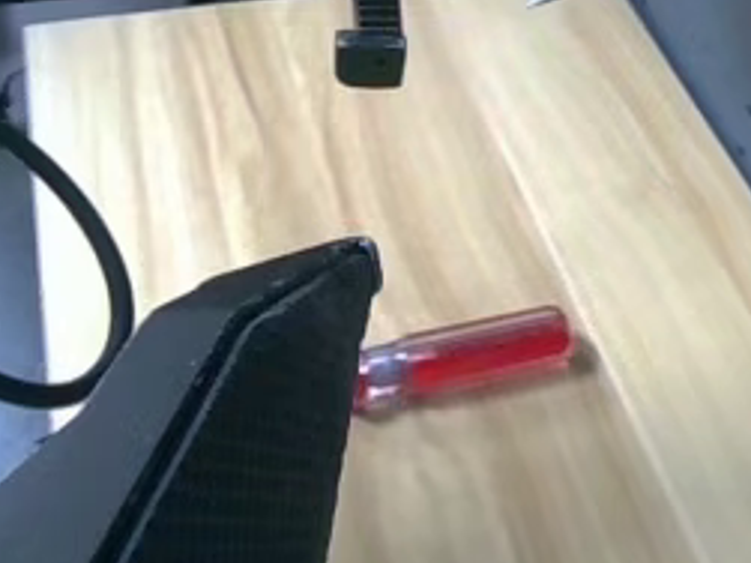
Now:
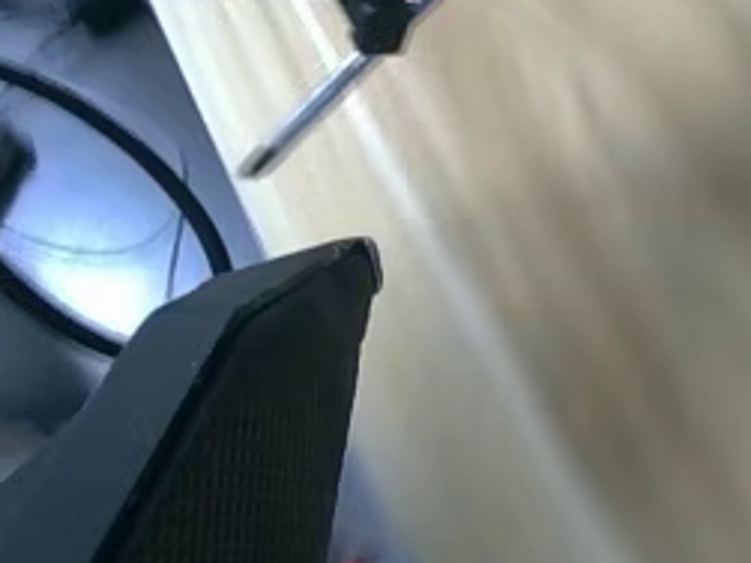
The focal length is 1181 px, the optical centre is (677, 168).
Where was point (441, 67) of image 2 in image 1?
hidden
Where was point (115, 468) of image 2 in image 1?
on the gripper
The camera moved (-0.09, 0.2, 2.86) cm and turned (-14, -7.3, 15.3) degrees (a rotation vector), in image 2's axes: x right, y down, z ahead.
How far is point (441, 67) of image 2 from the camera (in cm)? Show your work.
In image 1: hidden, so can't triangulate
Depth ≈ 42.1 cm
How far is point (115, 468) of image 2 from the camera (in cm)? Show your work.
In image 1: it moves with the camera, so can't triangulate
Depth ≈ 6.6 cm
